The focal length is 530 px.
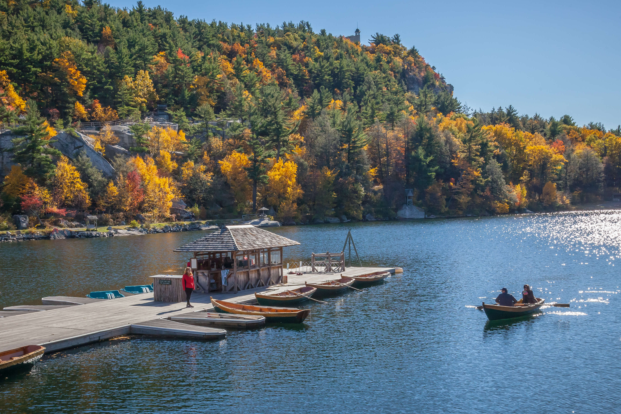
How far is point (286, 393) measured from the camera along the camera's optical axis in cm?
1796

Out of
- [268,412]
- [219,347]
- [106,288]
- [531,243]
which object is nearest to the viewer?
[268,412]

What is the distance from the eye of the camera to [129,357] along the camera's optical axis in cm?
2159

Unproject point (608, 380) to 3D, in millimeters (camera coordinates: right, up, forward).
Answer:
(10783, -6334, 19760)

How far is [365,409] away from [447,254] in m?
42.8

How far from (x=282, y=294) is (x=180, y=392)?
13.8 m

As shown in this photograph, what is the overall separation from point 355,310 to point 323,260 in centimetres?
1619

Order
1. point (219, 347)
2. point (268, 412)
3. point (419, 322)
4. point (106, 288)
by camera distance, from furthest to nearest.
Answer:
point (106, 288)
point (419, 322)
point (219, 347)
point (268, 412)

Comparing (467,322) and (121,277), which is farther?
(121,277)

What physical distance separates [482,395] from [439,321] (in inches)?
431

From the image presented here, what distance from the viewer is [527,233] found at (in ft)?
266

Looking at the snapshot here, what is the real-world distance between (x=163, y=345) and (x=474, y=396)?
1352 cm

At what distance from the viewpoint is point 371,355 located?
22.6 meters

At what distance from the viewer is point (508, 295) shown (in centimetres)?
2889

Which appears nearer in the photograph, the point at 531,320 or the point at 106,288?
the point at 531,320

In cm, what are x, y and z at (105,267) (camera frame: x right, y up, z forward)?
(-1852, -545, 4628)

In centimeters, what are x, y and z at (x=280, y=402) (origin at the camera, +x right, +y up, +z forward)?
(-98, -647, 1716)

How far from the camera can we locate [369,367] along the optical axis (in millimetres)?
20966

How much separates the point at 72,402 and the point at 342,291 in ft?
75.6

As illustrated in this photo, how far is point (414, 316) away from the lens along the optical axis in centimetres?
2988

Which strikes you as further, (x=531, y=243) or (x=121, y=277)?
(x=531, y=243)

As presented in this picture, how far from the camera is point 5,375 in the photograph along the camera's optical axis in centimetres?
1891

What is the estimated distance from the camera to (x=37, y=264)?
48088 mm
